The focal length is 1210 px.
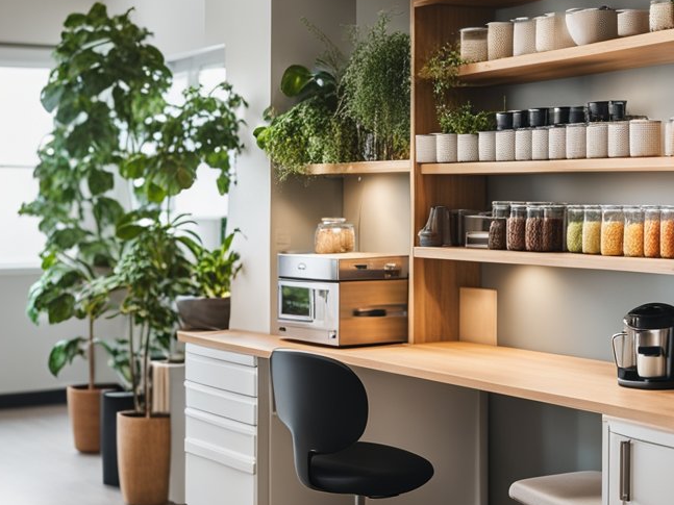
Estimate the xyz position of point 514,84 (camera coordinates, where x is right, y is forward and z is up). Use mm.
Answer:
(705, 4817, 667)

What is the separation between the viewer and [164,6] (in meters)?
7.72

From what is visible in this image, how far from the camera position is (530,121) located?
4288 millimetres

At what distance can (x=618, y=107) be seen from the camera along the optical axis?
3954 mm

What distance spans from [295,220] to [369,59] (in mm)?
901

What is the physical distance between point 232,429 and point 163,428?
35.7 inches

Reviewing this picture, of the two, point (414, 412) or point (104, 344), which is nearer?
point (414, 412)

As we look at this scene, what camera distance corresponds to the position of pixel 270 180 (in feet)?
17.5

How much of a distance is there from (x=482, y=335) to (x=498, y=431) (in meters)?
0.44

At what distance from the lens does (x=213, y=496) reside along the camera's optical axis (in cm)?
509

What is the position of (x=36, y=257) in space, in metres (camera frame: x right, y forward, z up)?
(-2.12, 8.59, -0.04)

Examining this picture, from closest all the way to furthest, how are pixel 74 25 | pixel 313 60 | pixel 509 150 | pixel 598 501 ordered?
pixel 598 501 → pixel 509 150 → pixel 313 60 → pixel 74 25

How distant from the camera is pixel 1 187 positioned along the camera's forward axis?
27.9 ft

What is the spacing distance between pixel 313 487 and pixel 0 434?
399 cm

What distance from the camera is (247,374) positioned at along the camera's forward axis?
15.9 feet

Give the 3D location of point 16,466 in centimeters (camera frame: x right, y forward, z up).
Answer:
(-176, 663, -118)

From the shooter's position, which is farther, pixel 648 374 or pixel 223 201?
pixel 223 201

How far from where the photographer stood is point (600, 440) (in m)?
4.51

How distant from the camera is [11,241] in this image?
8.54 meters

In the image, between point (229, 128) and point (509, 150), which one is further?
point (229, 128)

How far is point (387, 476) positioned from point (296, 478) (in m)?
0.96

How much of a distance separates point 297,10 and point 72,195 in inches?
94.5

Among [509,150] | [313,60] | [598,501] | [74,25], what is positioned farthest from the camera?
[74,25]
